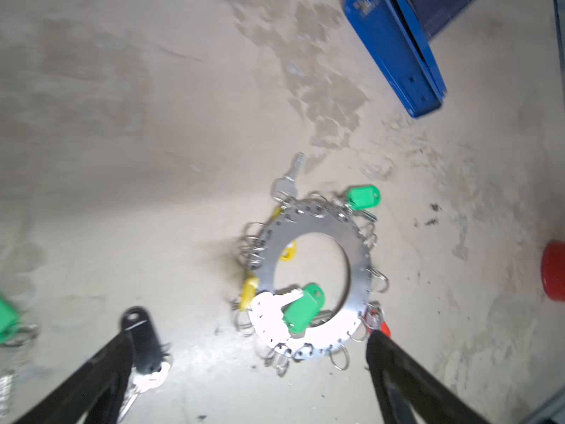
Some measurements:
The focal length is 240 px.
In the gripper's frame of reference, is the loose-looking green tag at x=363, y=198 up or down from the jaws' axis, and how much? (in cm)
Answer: down by 2.1
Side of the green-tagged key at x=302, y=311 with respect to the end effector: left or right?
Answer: right
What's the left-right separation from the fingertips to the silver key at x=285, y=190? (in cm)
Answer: right by 3.8
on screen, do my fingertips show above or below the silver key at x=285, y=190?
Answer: below
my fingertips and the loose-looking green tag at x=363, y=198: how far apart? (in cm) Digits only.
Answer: 21.2
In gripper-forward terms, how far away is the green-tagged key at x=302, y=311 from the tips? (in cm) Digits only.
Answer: 9.9
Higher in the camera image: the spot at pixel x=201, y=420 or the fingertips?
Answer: the fingertips
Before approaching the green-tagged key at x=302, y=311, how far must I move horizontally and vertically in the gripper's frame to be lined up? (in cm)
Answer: right by 5.3 / down by 10.0
